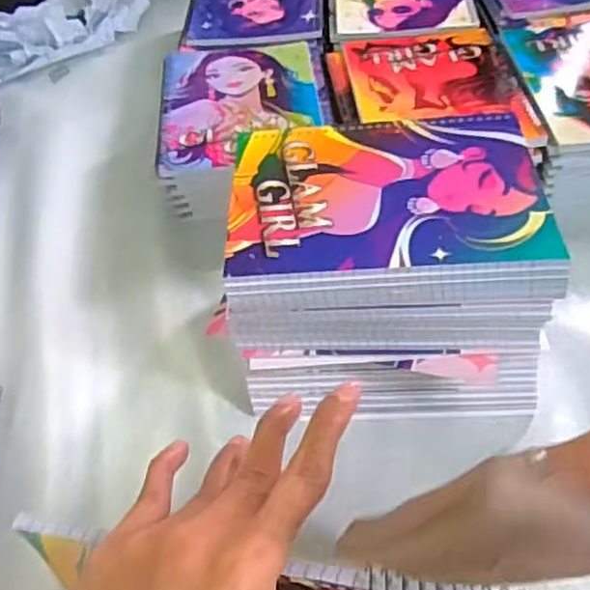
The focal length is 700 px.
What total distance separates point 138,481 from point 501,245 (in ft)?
0.944

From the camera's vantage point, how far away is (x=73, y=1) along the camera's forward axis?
88.6 centimetres

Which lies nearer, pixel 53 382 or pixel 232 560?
pixel 232 560

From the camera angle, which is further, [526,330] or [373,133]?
[373,133]

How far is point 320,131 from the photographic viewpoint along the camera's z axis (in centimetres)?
49.9

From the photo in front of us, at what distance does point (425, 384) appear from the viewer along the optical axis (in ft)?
1.601

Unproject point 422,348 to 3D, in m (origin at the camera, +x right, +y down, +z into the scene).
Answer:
(0.083, 0.034, 0.464)

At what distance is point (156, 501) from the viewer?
0.294 m

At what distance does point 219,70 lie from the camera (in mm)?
700

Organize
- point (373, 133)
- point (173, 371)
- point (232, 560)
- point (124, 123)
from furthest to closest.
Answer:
point (124, 123)
point (173, 371)
point (373, 133)
point (232, 560)

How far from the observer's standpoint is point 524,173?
0.453 metres

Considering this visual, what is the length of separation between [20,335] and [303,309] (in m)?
0.272

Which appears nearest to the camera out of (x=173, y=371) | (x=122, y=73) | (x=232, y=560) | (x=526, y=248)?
(x=232, y=560)

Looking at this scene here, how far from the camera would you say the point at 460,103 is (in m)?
0.636

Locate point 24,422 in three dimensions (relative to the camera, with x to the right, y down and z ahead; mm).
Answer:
(-201, 95, 520)

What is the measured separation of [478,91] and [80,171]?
404mm

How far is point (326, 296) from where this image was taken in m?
0.425

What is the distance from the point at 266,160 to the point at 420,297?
0.482 feet

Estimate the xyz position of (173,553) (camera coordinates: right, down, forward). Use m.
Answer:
(-0.042, 0.088, 0.243)

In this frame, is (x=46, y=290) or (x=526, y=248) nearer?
(x=526, y=248)

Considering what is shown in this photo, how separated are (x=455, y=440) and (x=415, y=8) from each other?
494 mm

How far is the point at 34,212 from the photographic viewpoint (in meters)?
0.675

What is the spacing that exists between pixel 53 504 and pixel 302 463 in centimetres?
27.2
